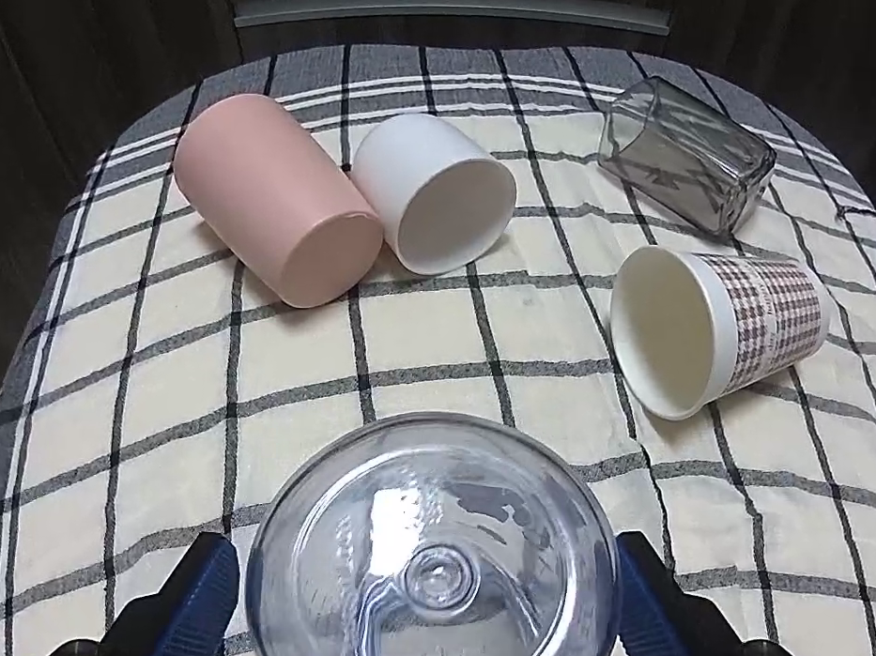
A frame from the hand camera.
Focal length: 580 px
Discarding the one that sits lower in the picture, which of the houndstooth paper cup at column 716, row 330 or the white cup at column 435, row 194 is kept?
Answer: the white cup
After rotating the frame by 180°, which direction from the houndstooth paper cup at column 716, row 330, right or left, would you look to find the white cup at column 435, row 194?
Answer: right
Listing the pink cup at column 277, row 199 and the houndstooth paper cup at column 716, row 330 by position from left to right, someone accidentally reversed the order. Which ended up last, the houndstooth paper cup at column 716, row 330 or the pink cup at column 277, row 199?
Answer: the pink cup
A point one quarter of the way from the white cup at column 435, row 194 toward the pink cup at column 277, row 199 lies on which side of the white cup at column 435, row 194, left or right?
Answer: left
